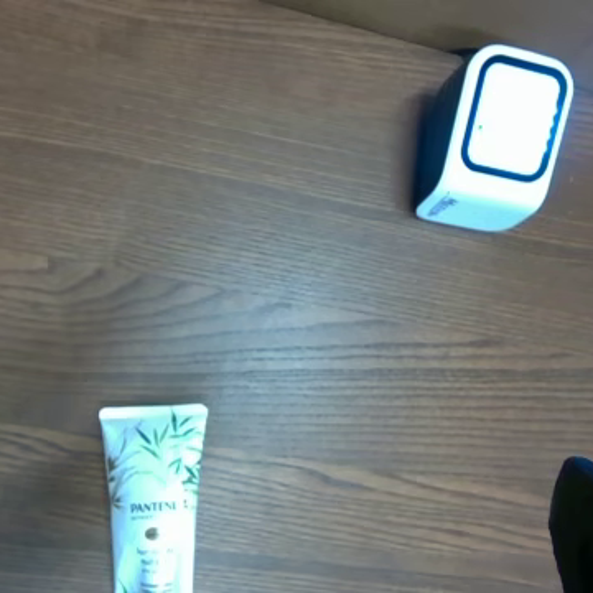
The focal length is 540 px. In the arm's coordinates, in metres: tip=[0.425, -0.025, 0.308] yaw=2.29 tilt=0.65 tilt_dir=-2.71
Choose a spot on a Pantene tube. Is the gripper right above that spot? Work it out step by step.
Pantene tube: at (150, 434)
Going straight down, the gripper lands at: (172, 408)
Error right in the picture ≈ -0.017 m
Error up in the picture ≈ -0.017 m
Picture right, in the arm's axes = (cos(yaw), sin(yaw)) = (cos(2.29), sin(2.29)) = (-0.659, 0.752)
Picture up, in the arm's axes = (-sin(yaw), cos(yaw)) = (-0.752, -0.659)
Move = error right * picture right + error up * picture up = -0.017 * (-0.659, 0.752) + (-0.017) * (-0.752, -0.659) = (0.024, -0.002) m
Goal = tip + move = (0.425, -0.025) + (0.024, -0.002) = (0.449, -0.027) m
Distance to move = sqrt(0.024^2 + (-0.002)^2) = 0.024 m
Lined up (within 0.02 m)? 0.024 >= 0.02, so no
